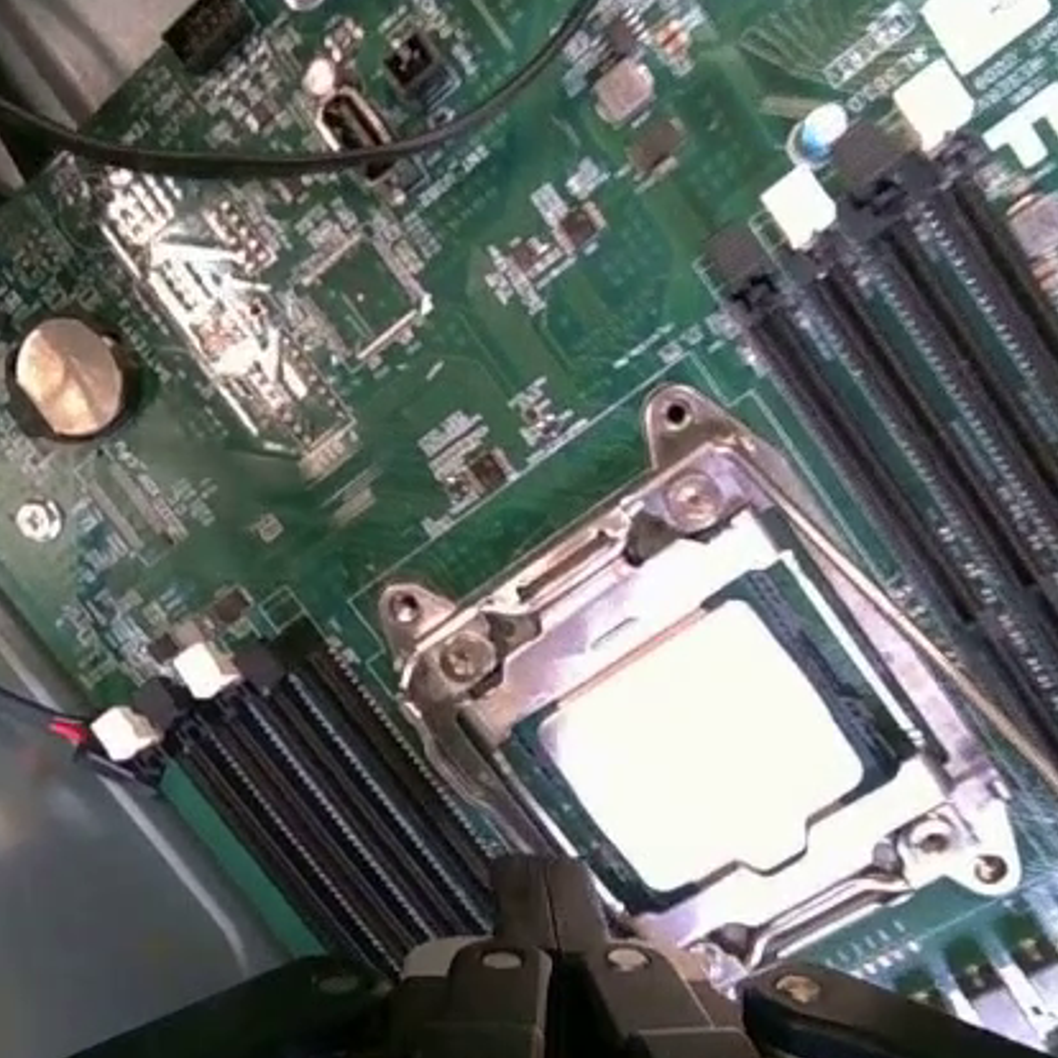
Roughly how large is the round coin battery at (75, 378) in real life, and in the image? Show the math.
True size ≈ 2.1 cm
Opposite edges: (33, 326), (111, 424)
Apparent size = √((111 − 33)² + (424 − 326)²) = 125 px
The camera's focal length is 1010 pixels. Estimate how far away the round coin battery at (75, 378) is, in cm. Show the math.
Distance from the camera = focal length × true size / apparent size = 1010 × 2.1 / 125 = 17.0 cm
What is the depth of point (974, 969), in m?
0.178
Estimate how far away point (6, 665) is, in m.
0.185
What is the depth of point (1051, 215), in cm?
14.6
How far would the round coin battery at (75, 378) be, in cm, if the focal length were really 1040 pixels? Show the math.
Distance from the camera = focal length × true size / apparent size = 1040 × 2.1 / 125 = 17.5 cm
